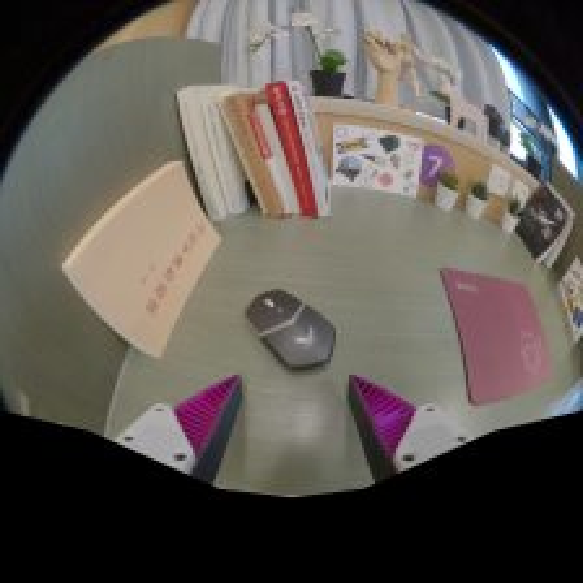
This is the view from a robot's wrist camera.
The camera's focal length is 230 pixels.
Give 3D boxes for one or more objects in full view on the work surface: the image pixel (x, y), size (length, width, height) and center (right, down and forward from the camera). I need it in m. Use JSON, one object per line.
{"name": "black computer mouse", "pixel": [284, 324], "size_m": [0.099, 0.054, 0.032], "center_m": [-0.003, 0.040, 0.229]}

